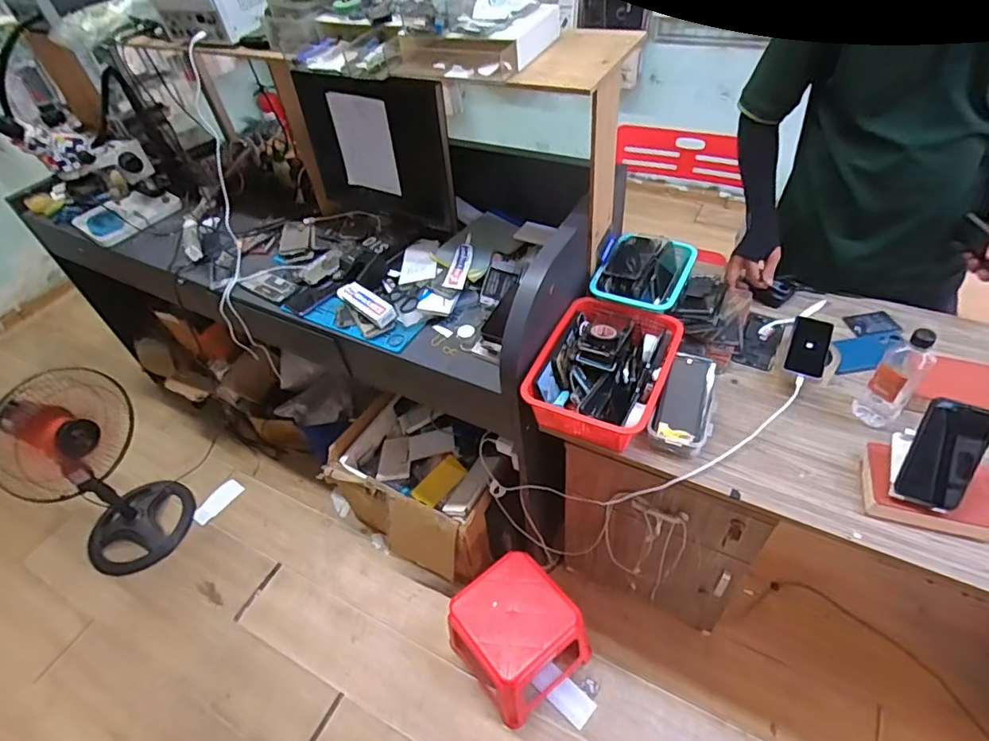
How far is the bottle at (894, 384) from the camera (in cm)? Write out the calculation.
Opposite edges: (929, 329), (865, 424)
True span ≈ 18.4 cm
Apparent span = √((929 − 865)² + (424 − 329)²) = 115 px
Focal length ≈ 540 px
Distance = focal length × true span ÷ apparent span = 540 × 18.4 ÷ 115 = 86.4 cm
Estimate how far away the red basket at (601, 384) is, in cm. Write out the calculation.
Opposite edges: (623, 305), (574, 438)
True span ≈ 26.1 cm
Apparent span = √((623 − 574)² + (438 − 305)²) = 142 px
Distance = focal length × true span ÷ apparent span = 540 × 26.1 ÷ 142 = 99.3 cm
